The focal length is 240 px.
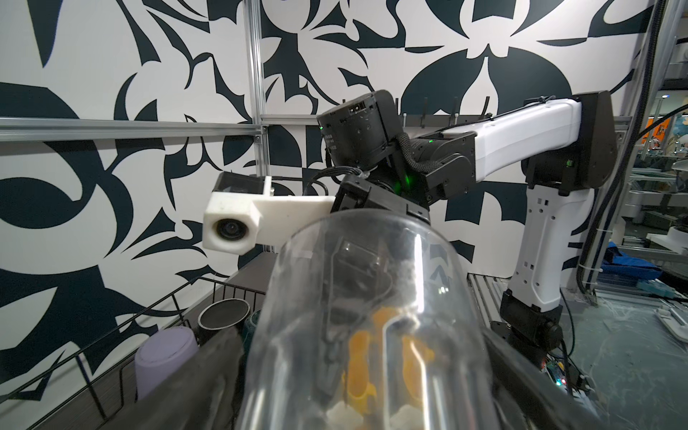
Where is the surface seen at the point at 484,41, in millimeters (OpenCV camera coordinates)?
(365, -422, 653)

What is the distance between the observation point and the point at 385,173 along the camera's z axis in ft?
0.78

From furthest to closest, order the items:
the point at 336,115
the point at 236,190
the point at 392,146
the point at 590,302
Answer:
the point at 590,302 > the point at 392,146 > the point at 336,115 > the point at 236,190

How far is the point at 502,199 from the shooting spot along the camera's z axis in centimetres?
70.7

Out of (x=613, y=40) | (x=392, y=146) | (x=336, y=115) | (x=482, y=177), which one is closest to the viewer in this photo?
(x=336, y=115)

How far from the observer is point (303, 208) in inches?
6.33

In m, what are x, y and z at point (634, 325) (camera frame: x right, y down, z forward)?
(0.698, 0.274, 0.589)

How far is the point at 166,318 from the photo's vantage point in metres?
0.59

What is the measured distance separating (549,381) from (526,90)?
0.80m

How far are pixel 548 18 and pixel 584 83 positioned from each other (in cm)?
18.2

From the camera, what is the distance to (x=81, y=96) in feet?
1.35

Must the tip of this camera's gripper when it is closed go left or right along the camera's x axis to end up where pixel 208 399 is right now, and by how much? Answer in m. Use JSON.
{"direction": "left", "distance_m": 0.047}

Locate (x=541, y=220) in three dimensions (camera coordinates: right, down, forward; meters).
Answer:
(0.297, 0.020, 0.374)

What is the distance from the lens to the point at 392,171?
0.765 ft

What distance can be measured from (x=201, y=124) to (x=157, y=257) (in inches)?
12.88

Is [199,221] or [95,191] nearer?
[95,191]

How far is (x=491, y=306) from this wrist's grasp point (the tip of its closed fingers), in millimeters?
696

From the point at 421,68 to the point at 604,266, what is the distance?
84.9 cm

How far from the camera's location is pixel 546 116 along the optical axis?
29.1 cm

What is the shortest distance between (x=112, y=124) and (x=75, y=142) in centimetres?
6.0

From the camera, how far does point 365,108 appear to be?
0.665 feet

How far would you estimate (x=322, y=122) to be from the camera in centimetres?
20.1

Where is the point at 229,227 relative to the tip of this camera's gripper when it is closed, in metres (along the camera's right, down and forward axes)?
(-0.079, -0.038, 0.060)

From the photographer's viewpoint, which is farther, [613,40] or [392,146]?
[613,40]

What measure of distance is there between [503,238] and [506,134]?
22.17 inches

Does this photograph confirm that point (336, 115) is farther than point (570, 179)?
No

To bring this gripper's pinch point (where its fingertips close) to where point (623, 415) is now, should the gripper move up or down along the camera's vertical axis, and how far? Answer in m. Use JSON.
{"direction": "down", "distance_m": 0.272}
